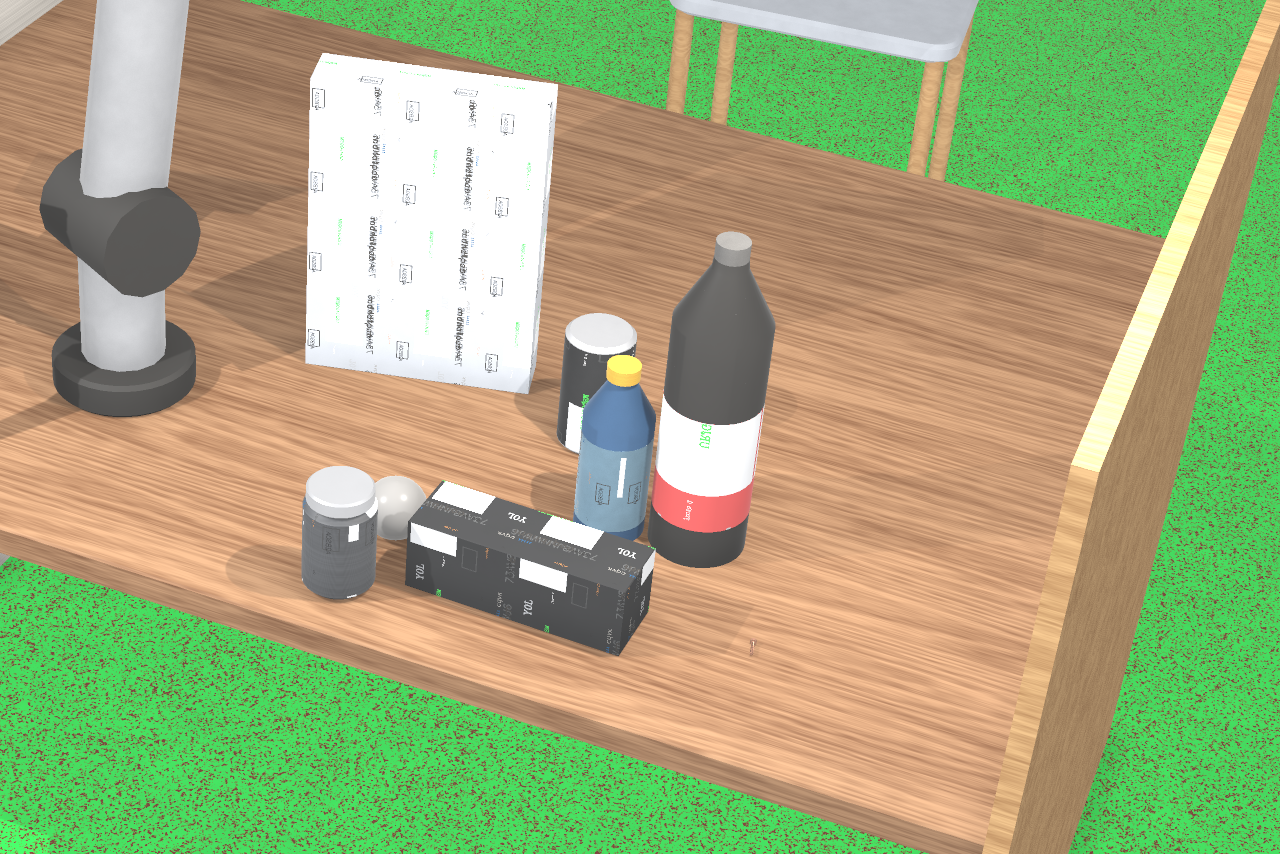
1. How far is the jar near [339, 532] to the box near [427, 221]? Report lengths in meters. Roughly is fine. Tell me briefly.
approx 0.4m
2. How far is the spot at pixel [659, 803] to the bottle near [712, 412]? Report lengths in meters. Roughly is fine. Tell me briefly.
approx 1.0m
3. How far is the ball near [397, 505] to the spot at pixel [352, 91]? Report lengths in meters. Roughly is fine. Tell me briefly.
approx 0.4m
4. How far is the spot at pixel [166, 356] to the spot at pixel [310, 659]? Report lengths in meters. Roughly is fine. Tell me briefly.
approx 0.9m
